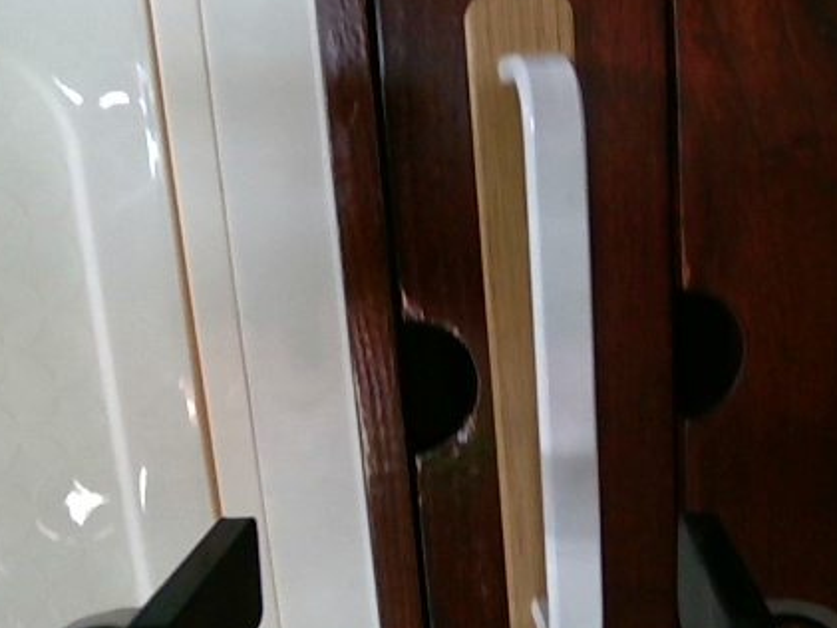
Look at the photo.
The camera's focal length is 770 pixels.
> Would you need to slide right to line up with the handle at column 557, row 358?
yes
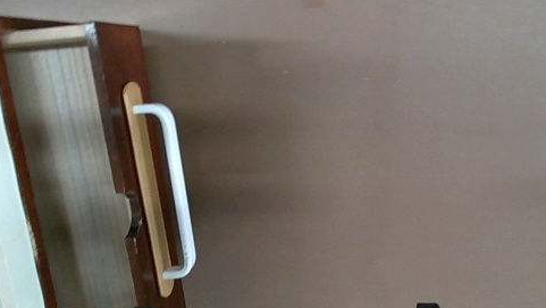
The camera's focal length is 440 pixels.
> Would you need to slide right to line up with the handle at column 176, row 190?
no
